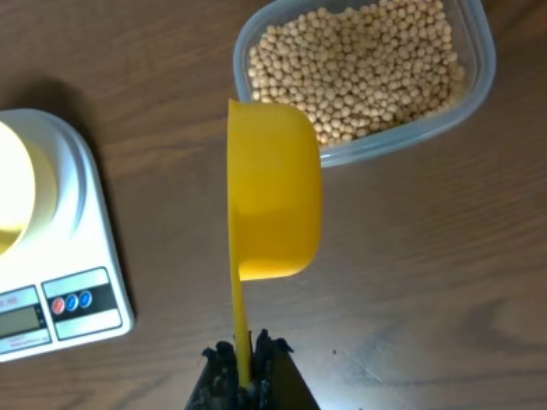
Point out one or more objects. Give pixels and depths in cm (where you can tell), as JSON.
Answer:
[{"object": "scoop", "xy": [275, 195]}, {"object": "tub", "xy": [480, 59], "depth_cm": 29.1}]

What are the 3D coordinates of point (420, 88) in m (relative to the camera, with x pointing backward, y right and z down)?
(-0.328, 0.102, -0.081)

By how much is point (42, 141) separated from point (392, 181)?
0.29 m

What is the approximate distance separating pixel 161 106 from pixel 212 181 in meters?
0.08

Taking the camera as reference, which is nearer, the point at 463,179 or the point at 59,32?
the point at 463,179

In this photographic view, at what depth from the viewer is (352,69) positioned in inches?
12.68

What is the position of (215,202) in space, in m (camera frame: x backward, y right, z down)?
(-0.388, -0.051, -0.002)

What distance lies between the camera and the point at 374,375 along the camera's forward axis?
35.8 cm

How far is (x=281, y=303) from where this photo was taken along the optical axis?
0.37m

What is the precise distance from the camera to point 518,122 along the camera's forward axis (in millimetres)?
355

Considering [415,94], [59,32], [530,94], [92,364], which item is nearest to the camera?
[415,94]

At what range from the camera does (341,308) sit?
14.40 inches

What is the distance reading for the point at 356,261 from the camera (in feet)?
1.20

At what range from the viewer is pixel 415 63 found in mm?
330

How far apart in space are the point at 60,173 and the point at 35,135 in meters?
0.04

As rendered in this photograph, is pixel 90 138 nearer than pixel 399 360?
No

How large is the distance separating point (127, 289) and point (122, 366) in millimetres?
70

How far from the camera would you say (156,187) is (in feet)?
1.30
